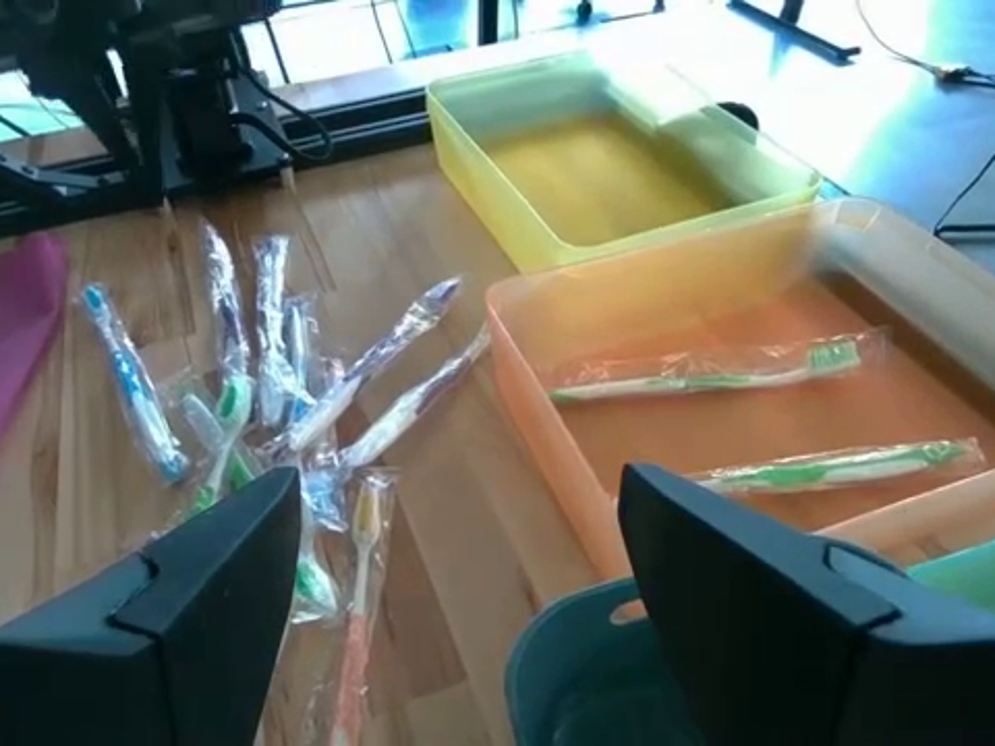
Operator: If you cut the picture in two and binned the half with the part of the orange bin at pixel (821, 270), which half, left or right, did you bin? Format: JSON
Robot: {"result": "right"}
Operator: Suppose the picture were reflected as in a mirror. Where would the gripper sit relative to the toothbrush at pixel (832, 355), left or right? Format: JSON
Robot: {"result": "right"}
